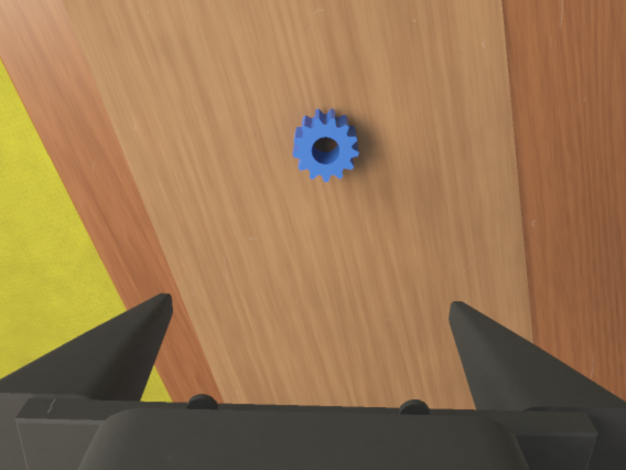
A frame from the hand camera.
Input: Work out how far left or right the point at column 497, row 116 is from the claw. Measure in cm. A rough figure will do.
Output: right: 10
Input: Is the point at column 608, row 277 located on the left relative to the gripper in this image? Write 1 for yes and 0 for no.
Output: 0
Input: Do you know how far the fingertips are from the gear at column 330, row 158, in cm? A rough figure will do.
Output: 18
Input: Along the gripper's forward direction, how far do the fingertips have left to the point at column 608, row 277, in cm? A rough figure will do.
Output: 20
Input: how far is the point at column 497, row 116 in front of gripper along the direction its pointing
Measure in cm. A rough figure will do.
Output: 19
